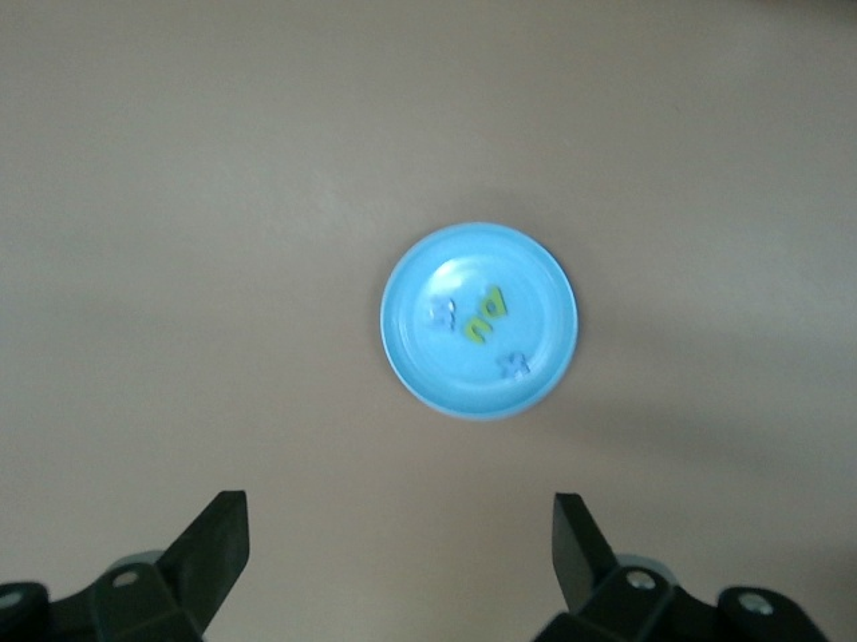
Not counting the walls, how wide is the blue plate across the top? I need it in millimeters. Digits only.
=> 189
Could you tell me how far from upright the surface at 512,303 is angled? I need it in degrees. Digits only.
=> 89
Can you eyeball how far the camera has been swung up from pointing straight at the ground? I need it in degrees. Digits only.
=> 9
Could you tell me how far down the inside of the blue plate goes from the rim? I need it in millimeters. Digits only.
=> 17
